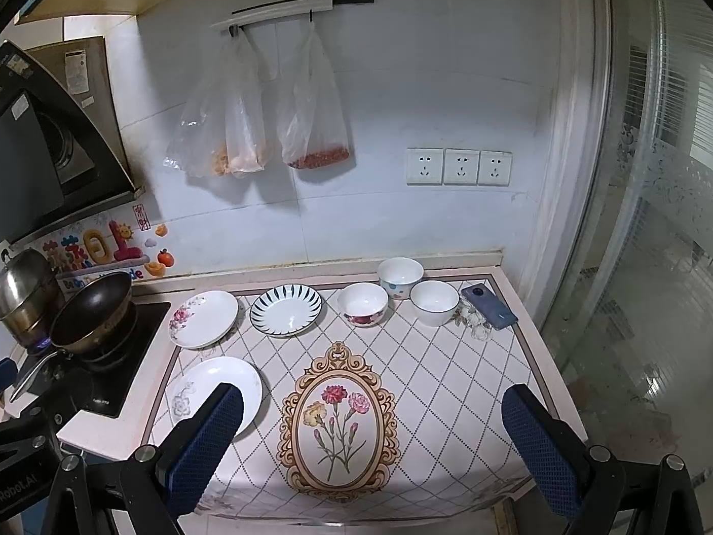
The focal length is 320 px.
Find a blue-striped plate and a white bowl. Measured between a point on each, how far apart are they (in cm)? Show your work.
Blue-striped plate: pixel (286, 309), depth ≈ 78.5 cm
White bowl: pixel (434, 302), depth ≈ 73.8 cm
Difference across the image ≈ 36.9 cm
Depth difference = 78.5 - 73.8 = 4.7 cm
Total distance = sqrt(difference across the image^2 + depth difference^2) = sqrt(36.9^2 + 4.7^2) = 37.2 cm
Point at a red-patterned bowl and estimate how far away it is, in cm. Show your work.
Pixel: (363, 304)
Opposite edges: (337, 304), (387, 304)
Size in pixels = 387 - 337 = 50 px
Physical size ≈ 11.8 cm
Distance from the camera = focal length * physical size / size in pixels = 320 * 11.8 / 50 = 75.5 cm
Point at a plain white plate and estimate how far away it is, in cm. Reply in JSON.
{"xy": [222, 372], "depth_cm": 63.0}
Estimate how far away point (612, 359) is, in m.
0.55
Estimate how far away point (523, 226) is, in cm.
81.9
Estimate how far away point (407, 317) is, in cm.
74.9
